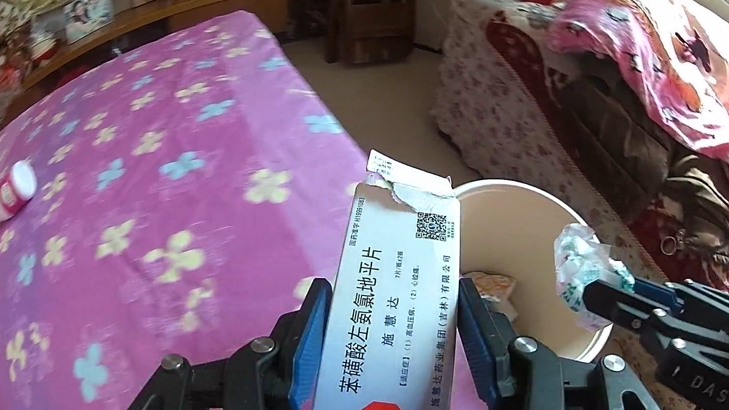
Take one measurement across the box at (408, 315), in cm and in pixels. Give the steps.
Actual size ≈ 4.3 cm
Opposite edges: (332, 302), (455, 323)
Size in the image = sqrt((455 - 332)^2 + (323 - 302)^2) = 125 px
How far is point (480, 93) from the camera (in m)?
0.766
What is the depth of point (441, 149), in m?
0.997
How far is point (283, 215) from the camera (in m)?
0.222
